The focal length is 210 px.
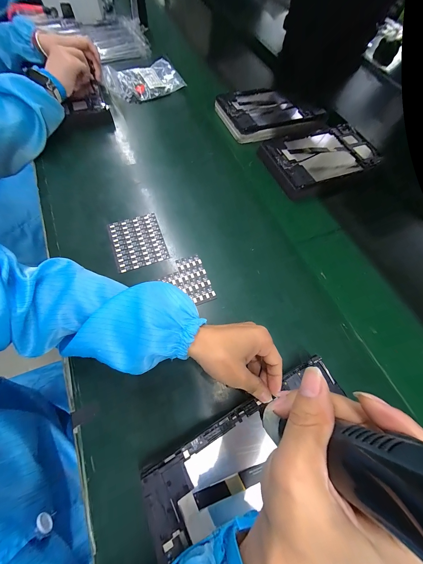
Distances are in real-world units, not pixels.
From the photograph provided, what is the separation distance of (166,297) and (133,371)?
8.6 cm

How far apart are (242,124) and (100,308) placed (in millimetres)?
477

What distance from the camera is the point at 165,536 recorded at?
198 millimetres

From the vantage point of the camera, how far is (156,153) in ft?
1.483

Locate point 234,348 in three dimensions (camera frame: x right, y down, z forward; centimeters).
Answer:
(2.4, 6.8, 21.5)

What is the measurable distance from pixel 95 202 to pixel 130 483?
0.425 metres

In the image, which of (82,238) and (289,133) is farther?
(289,133)

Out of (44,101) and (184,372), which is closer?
(184,372)

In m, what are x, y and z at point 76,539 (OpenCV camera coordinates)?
(-0.171, 0.325, 0.265)

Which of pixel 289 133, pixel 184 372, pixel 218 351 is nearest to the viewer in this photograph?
pixel 218 351

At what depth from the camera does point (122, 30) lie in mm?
655

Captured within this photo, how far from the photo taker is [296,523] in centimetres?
10.9

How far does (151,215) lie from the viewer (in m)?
0.373

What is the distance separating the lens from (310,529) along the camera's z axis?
4.22 inches

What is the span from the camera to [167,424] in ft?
0.841

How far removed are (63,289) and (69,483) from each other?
27.6 cm

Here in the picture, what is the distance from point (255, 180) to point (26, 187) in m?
0.581

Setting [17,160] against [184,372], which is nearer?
[184,372]

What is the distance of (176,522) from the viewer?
20.2 centimetres

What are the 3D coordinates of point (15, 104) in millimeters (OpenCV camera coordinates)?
(-340, -308, 363)

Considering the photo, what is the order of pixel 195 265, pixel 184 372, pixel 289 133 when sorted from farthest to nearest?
pixel 289 133 > pixel 195 265 > pixel 184 372

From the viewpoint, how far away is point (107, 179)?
41.3 centimetres

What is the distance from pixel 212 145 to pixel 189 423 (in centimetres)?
51.0
